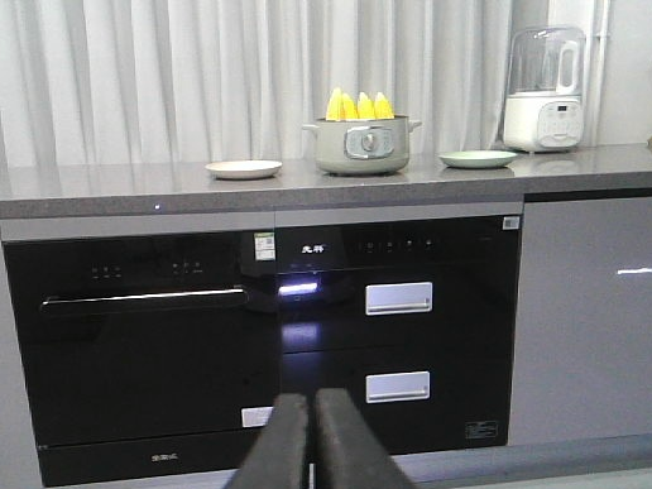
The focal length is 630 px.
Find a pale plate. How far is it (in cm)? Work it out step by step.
Position in the image: (243, 169)
Opposite edges: (207, 170), (279, 170)
Apparent size = 279 - 207 = 72 px
Actual size: about 17.6 cm
Distance = focal length * actual size / apparent size = 630 * 17.6 / 72 = 154.0 cm
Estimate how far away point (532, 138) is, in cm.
188.8
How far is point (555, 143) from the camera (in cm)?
189.3
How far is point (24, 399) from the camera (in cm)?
145.8
